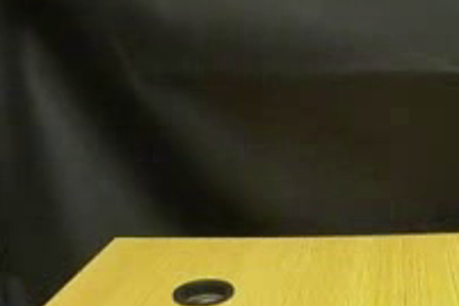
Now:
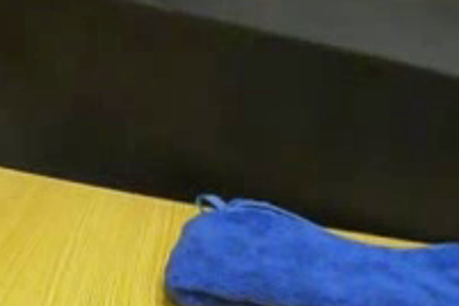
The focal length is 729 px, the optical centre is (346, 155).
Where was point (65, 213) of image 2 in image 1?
[434, 265]
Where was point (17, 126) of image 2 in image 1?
[368, 193]
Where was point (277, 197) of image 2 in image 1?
out of view
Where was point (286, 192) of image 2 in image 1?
out of view
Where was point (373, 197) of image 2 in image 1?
out of view
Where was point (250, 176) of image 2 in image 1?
out of view
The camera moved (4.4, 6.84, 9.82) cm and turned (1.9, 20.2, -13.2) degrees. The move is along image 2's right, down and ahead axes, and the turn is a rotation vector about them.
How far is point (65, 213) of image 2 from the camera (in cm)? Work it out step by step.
Same point in image 1: (434, 265)
Lens distortion: too large to triangulate
Depth by eye ≈ 52.9 cm
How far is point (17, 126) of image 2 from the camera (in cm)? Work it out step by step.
Same point in image 1: (368, 193)
Lens distortion: too large to triangulate
Depth by eye ≈ 58.3 cm
